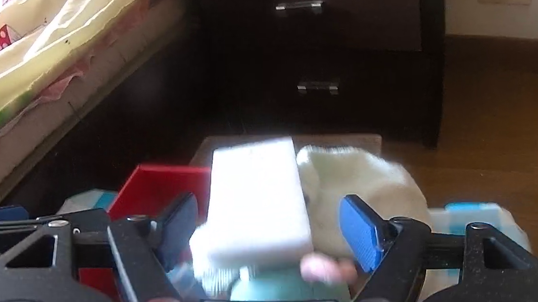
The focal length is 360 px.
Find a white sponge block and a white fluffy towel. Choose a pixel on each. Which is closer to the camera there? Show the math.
White sponge block: at (258, 207), depth ≈ 20.3 cm
White fluffy towel: at (366, 185), depth ≈ 26.7 cm
Depths: 20.3 < 26.7
Answer: white sponge block
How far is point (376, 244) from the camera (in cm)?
9.2
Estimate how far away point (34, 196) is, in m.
0.439
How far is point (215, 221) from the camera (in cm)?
20.1
